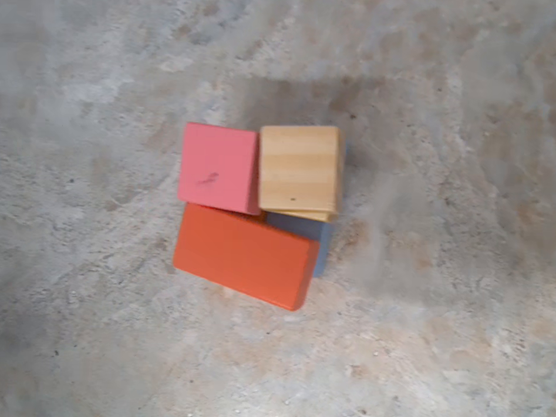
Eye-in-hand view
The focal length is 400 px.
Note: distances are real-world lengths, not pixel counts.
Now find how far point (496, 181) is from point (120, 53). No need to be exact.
~8 inches.
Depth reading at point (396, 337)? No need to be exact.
~7 inches.
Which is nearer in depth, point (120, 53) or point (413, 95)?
Point (413, 95).
